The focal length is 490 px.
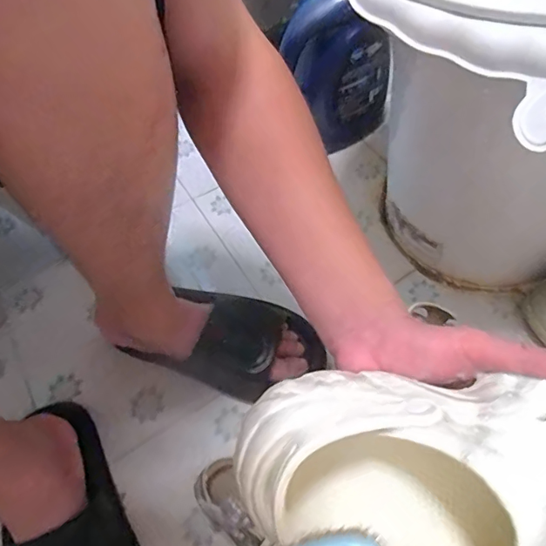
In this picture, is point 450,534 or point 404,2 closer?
point 450,534

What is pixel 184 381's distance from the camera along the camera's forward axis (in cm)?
62.8

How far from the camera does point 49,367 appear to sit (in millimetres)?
670

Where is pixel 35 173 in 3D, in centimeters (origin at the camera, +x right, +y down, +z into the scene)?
(-13.2, -5.7, 28.7)

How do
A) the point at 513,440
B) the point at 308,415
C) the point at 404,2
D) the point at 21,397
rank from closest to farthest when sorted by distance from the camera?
1. the point at 513,440
2. the point at 308,415
3. the point at 404,2
4. the point at 21,397

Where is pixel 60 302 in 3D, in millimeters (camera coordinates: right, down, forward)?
(-291, 37, 718)

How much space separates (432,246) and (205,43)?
41.1cm

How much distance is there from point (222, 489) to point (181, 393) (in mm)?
128

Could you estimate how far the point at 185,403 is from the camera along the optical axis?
616mm

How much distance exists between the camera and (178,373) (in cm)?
63.2

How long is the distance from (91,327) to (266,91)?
491 millimetres

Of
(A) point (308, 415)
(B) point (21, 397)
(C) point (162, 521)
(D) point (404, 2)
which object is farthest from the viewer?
(B) point (21, 397)

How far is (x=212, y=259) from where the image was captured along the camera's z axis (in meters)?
0.716

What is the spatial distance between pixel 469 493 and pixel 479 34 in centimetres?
28.2

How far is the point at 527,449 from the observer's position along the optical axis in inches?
9.32

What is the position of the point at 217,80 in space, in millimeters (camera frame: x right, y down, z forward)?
(-37, -133, 334)

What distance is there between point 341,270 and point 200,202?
0.467 metres

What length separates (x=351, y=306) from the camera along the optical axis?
1.108 feet

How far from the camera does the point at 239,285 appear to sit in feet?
2.268

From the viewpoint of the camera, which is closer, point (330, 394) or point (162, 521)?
point (330, 394)

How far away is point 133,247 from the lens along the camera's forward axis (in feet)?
1.388

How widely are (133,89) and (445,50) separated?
20.4 centimetres
